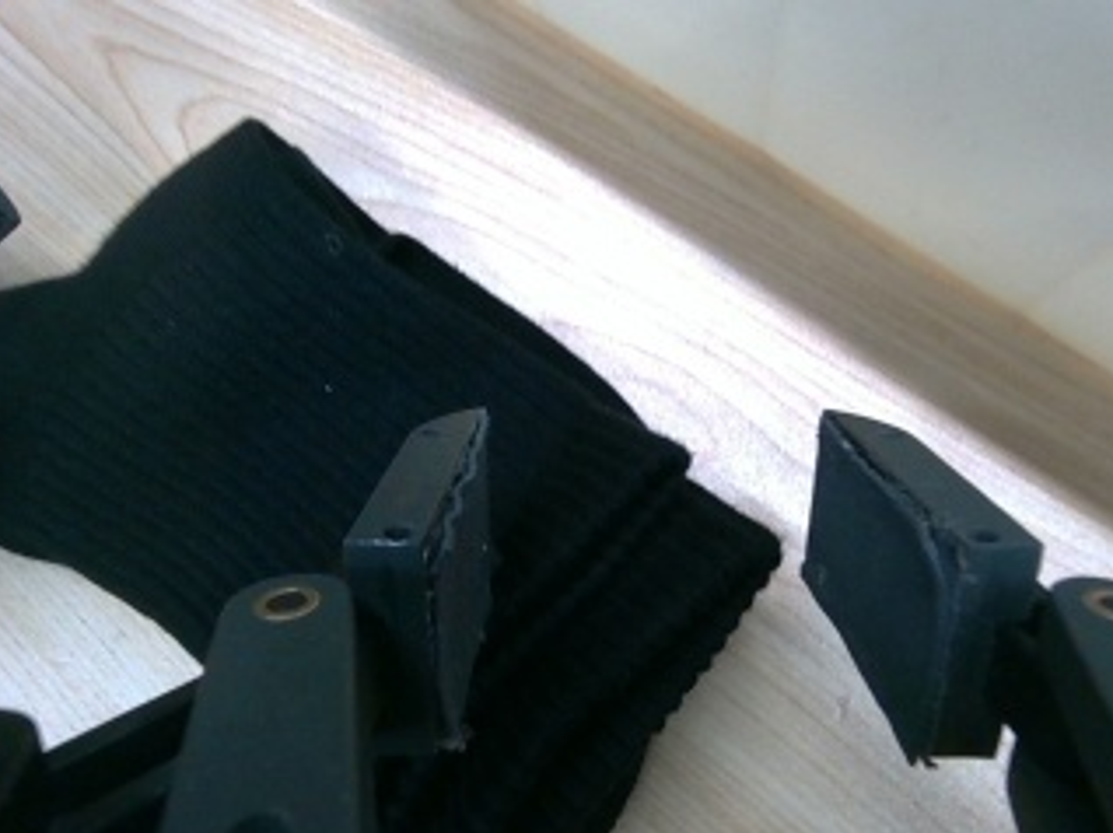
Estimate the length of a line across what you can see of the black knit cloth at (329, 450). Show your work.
Real span ~ 7.9 cm
Edge pixels: (189, 650), (454, 275)
Span in the image = sqrt((454 - 189)**2 + (650 - 275)**2) = 459 px
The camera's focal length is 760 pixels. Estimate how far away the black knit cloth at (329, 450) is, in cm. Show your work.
Depth = focal length * real span / span in the image = 760 * 7.9 / 459 = 13.1 cm
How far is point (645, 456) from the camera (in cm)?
11.0
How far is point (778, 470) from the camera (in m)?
0.140
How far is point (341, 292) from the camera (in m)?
0.127
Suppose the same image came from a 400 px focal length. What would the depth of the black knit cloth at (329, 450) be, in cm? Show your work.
Depth = focal length * real span / span in the image = 400 * 7.9 / 459 = 6.9 cm
